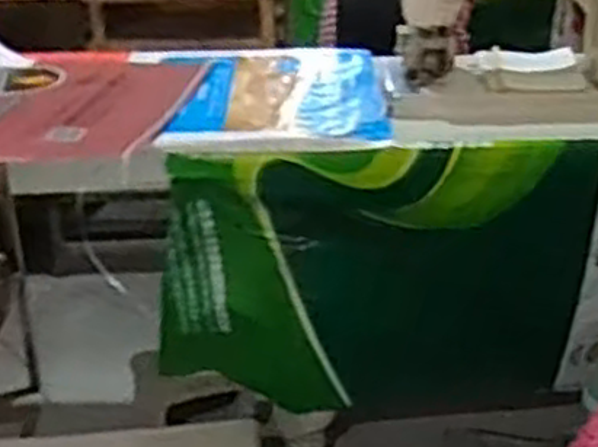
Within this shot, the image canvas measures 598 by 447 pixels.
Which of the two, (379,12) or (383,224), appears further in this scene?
(379,12)

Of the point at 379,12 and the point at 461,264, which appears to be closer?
the point at 461,264

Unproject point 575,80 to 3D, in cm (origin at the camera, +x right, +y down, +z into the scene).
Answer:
(44.4, -23.0, 164.4)

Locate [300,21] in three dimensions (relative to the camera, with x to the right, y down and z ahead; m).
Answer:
(0.005, -0.557, 2.874)

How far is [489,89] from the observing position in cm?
165.7

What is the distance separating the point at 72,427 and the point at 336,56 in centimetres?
87.3

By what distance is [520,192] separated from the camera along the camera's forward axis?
1.600 m

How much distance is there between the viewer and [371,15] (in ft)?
7.660

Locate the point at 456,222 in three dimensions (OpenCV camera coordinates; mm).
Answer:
(254, -3, 1662)

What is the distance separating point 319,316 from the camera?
181.4 cm

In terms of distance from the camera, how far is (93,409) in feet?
6.699

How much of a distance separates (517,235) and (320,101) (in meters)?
0.385

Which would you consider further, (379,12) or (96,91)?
(379,12)

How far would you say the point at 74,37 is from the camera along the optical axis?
279.1cm

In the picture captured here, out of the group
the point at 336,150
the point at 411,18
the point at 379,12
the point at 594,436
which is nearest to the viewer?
the point at 594,436

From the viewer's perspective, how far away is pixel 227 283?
1702 mm

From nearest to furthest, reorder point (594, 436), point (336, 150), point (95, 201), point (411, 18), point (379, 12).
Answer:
point (594, 436)
point (336, 150)
point (411, 18)
point (379, 12)
point (95, 201)

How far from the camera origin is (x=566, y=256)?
1.651 metres

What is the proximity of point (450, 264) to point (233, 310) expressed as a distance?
0.374 meters

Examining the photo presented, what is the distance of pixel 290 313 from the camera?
170.3 cm

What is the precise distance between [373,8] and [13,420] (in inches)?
45.86

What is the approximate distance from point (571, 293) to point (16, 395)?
113.5 centimetres

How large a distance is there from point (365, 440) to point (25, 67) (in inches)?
35.23
